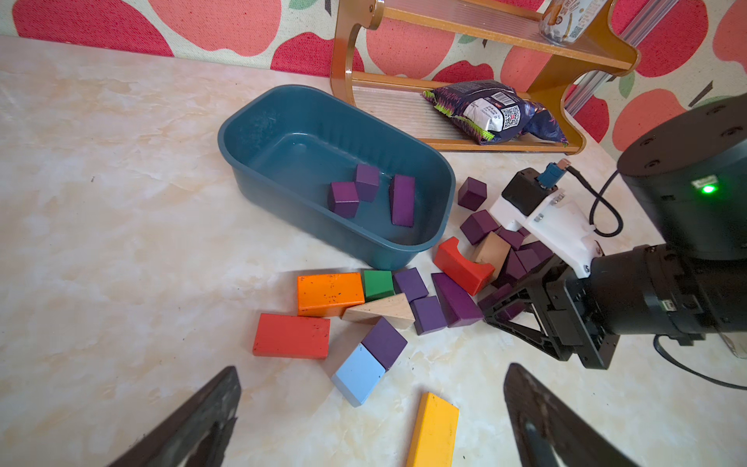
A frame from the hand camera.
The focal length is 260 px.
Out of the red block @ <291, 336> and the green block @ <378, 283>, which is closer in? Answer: The red block is closest.
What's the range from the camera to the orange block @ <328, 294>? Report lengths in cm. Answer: Roughly 23.1 cm from the viewpoint.
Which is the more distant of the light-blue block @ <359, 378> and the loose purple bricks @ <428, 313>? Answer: I'd go with the loose purple bricks.
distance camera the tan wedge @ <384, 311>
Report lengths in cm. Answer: 23.6 cm or so.
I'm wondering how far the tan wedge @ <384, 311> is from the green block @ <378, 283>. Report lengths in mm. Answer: About 35 mm.
